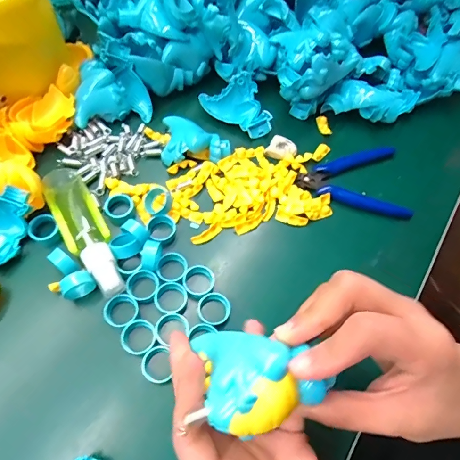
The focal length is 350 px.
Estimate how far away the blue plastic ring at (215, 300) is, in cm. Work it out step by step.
Edge pixels: (214, 292), (214, 326)
Real size ≈ 2.8 cm
Size in the image = 326 - 292 = 34 px
Distance from the camera = focal length * real size / size in the image = 350 * 2.8 / 34 = 28.8 cm
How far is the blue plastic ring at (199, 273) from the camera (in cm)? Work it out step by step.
Edge pixels: (198, 265), (198, 298)
Real size ≈ 2.9 cm
Size in the image = 298 - 265 = 33 px
Distance from the camera = focal length * real size / size in the image = 350 * 2.9 / 33 = 30.8 cm
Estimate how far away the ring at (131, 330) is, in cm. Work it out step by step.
Edge pixels: (138, 319), (138, 355)
Real size ≈ 2.9 cm
Size in the image = 355 - 319 = 36 px
Distance from the camera = focal length * real size / size in the image = 350 * 2.9 / 36 = 28.2 cm
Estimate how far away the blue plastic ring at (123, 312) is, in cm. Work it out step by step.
Edge pixels: (102, 310), (139, 310)
Real size ≈ 2.9 cm
Size in the image = 139 - 102 = 37 px
Distance from the camera = focal length * real size / size in the image = 350 * 2.9 / 37 = 27.4 cm
